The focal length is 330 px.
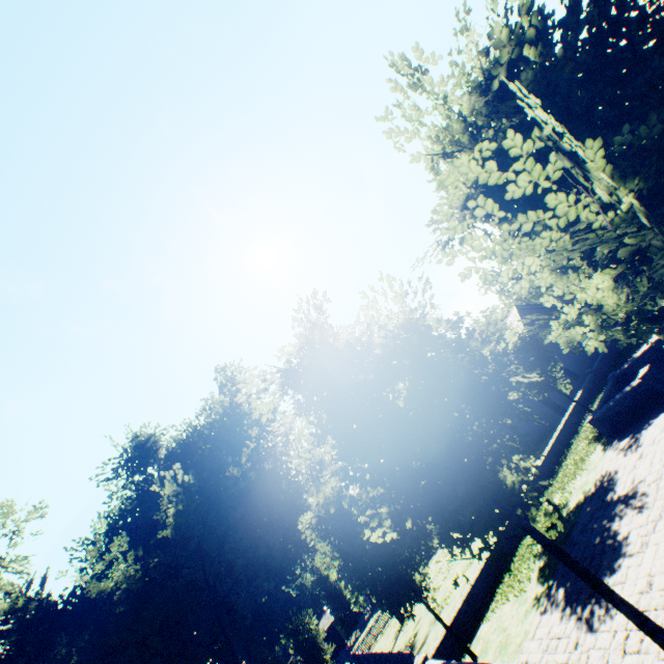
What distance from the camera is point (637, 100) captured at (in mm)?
1853

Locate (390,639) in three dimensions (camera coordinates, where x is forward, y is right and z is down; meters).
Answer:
(27.61, 4.87, 25.58)

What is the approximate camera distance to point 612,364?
2247cm

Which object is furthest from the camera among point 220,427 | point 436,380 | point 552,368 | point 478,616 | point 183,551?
point 220,427

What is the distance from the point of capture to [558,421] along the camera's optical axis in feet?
86.2

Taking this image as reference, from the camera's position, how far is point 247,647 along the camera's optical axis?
113ft

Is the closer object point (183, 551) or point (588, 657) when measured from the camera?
point (588, 657)

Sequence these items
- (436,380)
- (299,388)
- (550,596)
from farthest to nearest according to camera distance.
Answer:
(550,596) > (299,388) > (436,380)

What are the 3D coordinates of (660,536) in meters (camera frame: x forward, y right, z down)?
(7.23, 7.15, 4.46)

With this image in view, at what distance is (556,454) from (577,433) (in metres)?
1.87

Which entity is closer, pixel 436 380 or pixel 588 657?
pixel 436 380

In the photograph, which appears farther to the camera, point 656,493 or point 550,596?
point 550,596

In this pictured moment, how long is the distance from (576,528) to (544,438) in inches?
729

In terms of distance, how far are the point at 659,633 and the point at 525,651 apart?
568 cm

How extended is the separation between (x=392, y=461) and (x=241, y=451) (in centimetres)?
3392

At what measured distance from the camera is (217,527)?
25.5m

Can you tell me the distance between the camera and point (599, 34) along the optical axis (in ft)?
6.80

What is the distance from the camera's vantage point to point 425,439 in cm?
611

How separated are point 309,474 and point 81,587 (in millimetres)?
21140

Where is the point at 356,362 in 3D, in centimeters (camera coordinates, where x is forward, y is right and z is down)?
(831, 61, 77)

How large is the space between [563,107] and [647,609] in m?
8.88

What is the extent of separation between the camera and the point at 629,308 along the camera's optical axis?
221 centimetres

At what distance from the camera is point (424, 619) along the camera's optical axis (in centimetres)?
2152
